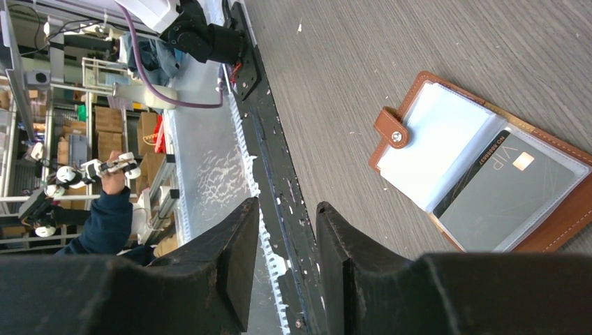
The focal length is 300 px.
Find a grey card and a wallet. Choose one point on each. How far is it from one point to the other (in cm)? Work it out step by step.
Grey card: pixel (514, 181), depth ~ 20.6 cm
Wallet: pixel (564, 220), depth ~ 18.7 cm
Offset in the image plane ~ 2.9 cm
Depth offset = 20.6 - 18.7 = 1.9 cm
Total distance = sqrt(offset in the image plane**2 + depth offset**2) = sqrt(2.9**2 + 1.9**2) = 3.5 cm
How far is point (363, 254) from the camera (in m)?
0.082
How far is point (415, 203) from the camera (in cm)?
27.2
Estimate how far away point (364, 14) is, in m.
0.338
